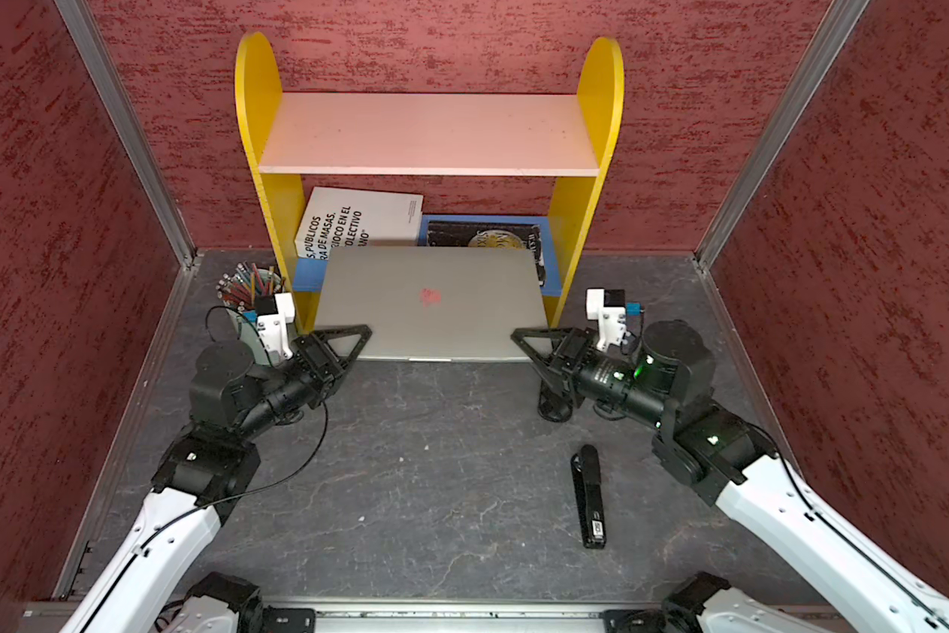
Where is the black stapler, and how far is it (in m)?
(593, 529), 0.821 m
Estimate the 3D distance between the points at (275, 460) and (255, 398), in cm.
40.6
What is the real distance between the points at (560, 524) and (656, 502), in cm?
16.5
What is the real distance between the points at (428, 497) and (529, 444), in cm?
20.1
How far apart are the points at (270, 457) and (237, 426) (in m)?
0.406
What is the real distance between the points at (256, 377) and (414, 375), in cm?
52.3
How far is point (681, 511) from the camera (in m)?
0.874
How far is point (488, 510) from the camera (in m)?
0.873
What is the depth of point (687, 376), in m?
0.513
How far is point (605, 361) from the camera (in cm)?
62.0
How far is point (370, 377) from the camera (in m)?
1.021
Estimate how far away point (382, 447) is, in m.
0.941
